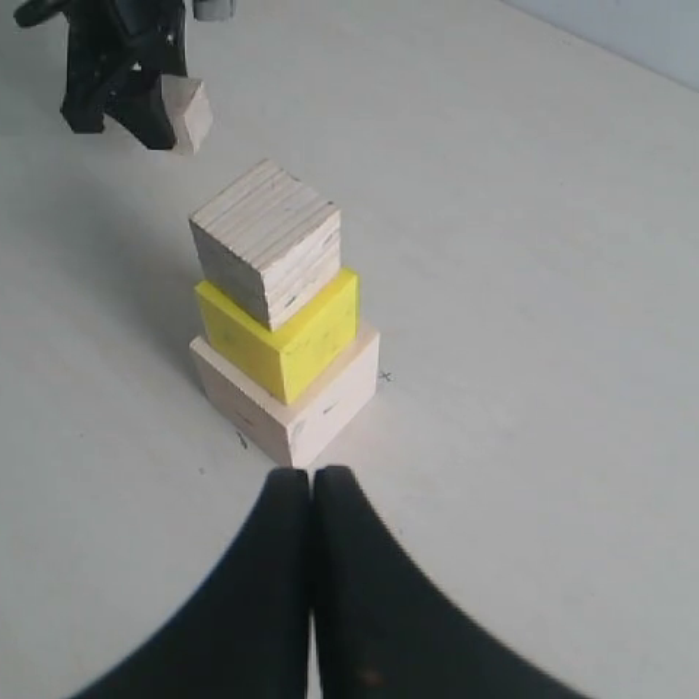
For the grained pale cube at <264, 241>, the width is seven centimetres.
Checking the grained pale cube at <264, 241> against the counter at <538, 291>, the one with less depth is the grained pale cube.
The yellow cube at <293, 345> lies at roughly thirty-five centimetres from the camera.
